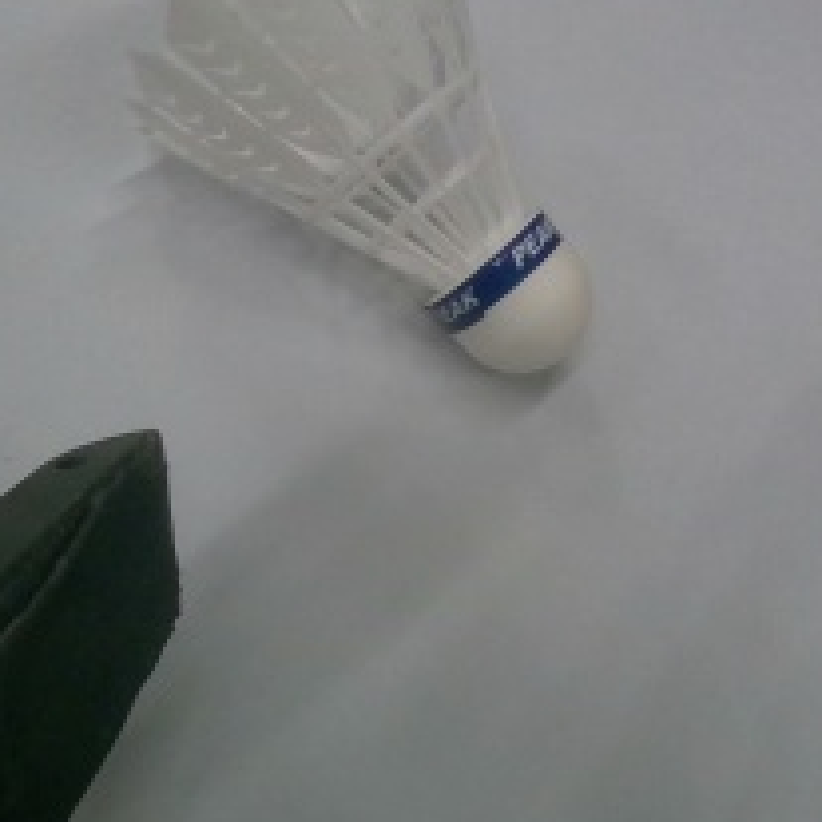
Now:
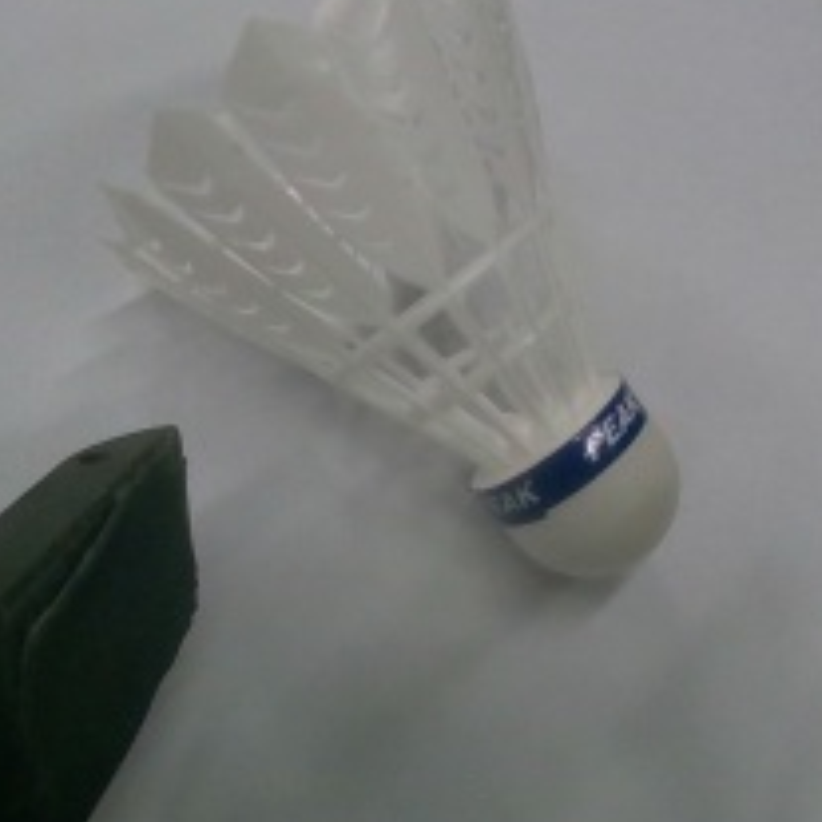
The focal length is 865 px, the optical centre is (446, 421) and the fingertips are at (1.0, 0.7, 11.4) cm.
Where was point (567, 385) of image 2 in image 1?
[497, 211]
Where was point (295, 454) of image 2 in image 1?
[282, 290]
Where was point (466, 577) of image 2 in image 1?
[425, 384]
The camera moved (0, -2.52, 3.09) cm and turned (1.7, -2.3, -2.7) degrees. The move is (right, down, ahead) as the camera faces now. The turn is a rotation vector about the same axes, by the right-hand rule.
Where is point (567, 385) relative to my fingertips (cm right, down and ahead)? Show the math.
Match in image 1: (497, 211)
Lens distortion: small
Without the rotation = (497, 211) rotated by (-1.7, 2.3, 2.7) degrees = (541, 241)
Disparity in y = 241 − 385 = -144 px
Pixels from centre = 241 − 421 = -180 px
Depth = (focal length × move down − pixels from centre × move ahead) / disparity = (865 × (-2.52) − (-180) × 3.09) / (-144) = (-2179.8 − (-556.2)) / (-144) = -1623.6 / (-144) = 11.3 cm
Right of the camera = (x − centre x) × depth / focal length = (567 − 446) × 11.3 / 865 = 1.6 cm
Down from the camera = (y − centre y) × depth / focal length = (385 − 421) × 11.3 / 865 = -0.5 cm
From the fingertips = (right, down, depth) − fingertips = (1.6, -0.5, 11.3) − (1.0, 0.7, 11.4) = (0.6, -1.2, -0.1) cm
Between the fingers? maybe
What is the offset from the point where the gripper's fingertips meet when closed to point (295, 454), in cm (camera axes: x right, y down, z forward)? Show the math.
Match in image 1: (282, 290)
Lens distortion: small
Without the rotation = (282, 290) rotated by (-1.7, 2.3, 2.7) degrees = (324, 310)
Disparity in y = 310 − 454 = -144 px
Pixels from centre = 310 − 421 = -111 px
Depth = (focal length × move down − pixels from centre × move ahead) / disparity = (865 × (-2.52) − (-111) × 3.09) / (-144) = (-2179.8 − (-342.99)) / (-144) = -1836.81 / (-144) = 12.8 cm
Right of the camera = (x − centre x) × depth / focal length = (295 − 446) × 12.8 / 865 = -2.2 cm
Down from the camera = (y − centre y) × depth / focal length = (454 − 421) × 12.8 / 865 = 0.5 cm
From the fingertips = (right, down, depth) − fingertips = (-2.2, 0.5, 12.8) − (1.0, 0.7, 11.4) = (-3.2, -0.2, 1.4) cm
Between the fingers? maybe
